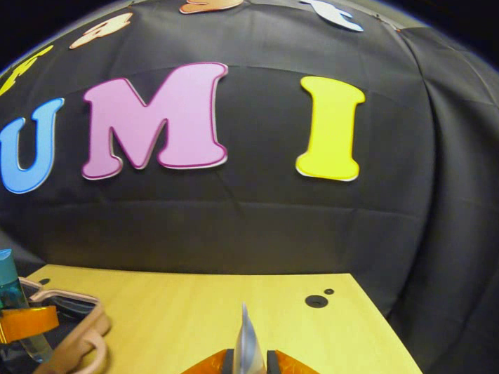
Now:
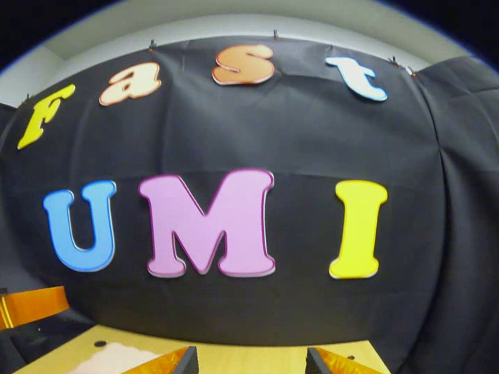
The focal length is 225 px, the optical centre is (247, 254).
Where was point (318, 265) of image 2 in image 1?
[284, 162]
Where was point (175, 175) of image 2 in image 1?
[121, 78]
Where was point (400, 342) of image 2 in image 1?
[387, 281]
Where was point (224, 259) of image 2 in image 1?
[165, 150]
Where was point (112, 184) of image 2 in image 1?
[60, 100]
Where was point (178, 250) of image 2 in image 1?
[114, 146]
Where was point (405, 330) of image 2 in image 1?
[393, 266]
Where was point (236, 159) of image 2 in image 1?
[188, 58]
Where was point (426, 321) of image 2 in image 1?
[418, 257]
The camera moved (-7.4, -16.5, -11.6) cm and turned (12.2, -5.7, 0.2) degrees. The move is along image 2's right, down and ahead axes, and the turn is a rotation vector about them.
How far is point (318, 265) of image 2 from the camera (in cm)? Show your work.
Same point in image 1: (284, 162)
Lens distortion: too large to triangulate
Depth ≈ 60.1 cm
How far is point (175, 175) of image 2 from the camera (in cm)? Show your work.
Same point in image 1: (121, 78)
Lens distortion: too large to triangulate
Depth ≈ 54.5 cm
